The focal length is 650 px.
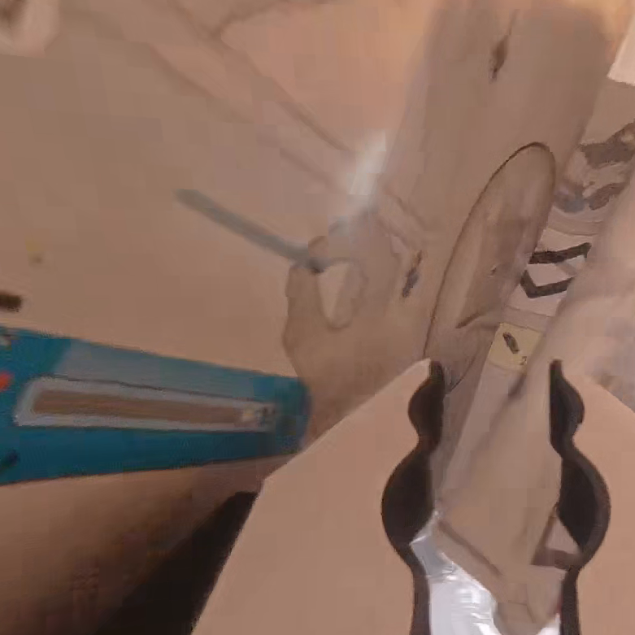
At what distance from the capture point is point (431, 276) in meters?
0.17

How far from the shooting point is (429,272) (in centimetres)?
16.6

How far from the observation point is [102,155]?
0.265 ft

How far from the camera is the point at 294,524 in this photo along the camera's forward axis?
0.295ft

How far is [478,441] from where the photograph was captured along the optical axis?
0.729 feet

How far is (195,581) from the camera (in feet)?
0.27

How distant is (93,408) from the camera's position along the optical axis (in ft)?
0.29

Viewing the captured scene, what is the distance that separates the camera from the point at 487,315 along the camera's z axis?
0.21 m
